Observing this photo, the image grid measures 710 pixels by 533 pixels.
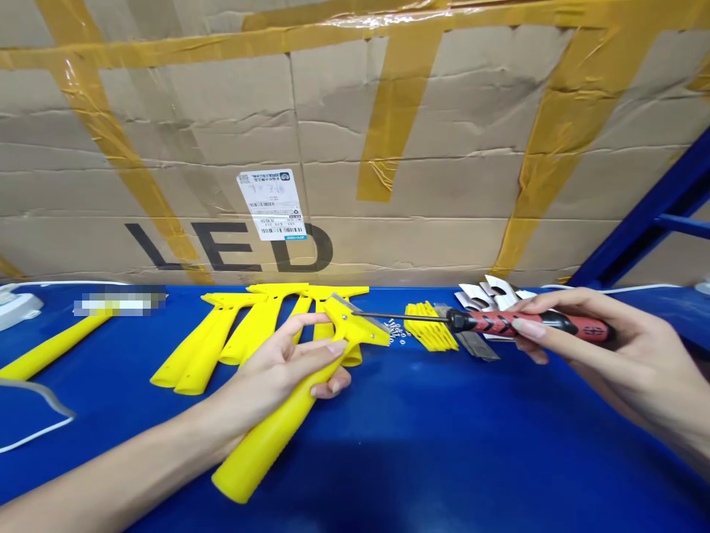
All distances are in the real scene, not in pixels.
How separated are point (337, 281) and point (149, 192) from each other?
0.335 metres

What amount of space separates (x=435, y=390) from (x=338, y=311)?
6.34 inches

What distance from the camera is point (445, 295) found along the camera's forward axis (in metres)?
0.411

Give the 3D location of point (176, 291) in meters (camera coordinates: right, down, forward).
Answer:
(-0.341, 0.063, 0.413)

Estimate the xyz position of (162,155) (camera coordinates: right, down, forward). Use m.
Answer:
(-0.241, -0.183, 0.269)

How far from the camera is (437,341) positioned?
30.9 centimetres

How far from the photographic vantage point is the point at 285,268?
40.2cm

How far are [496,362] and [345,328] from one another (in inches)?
7.63

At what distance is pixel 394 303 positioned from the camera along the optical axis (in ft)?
1.341

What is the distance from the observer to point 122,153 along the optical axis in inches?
10.32

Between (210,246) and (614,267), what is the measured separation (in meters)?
0.644

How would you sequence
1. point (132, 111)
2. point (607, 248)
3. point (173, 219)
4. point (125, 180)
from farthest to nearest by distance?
point (607, 248) → point (173, 219) → point (125, 180) → point (132, 111)

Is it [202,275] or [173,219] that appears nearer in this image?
[173,219]

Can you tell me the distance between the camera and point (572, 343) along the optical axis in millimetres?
175

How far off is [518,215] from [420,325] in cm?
24.5

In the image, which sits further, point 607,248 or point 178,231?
point 607,248

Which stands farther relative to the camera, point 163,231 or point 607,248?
point 607,248

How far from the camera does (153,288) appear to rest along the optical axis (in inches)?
16.70

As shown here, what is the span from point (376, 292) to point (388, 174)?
0.239 metres

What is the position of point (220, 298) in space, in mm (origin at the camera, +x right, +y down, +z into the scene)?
(-218, 69, 356)

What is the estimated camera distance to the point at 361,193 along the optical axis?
30.9 cm

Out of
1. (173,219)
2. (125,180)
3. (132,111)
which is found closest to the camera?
(132,111)

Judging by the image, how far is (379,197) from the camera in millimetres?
313
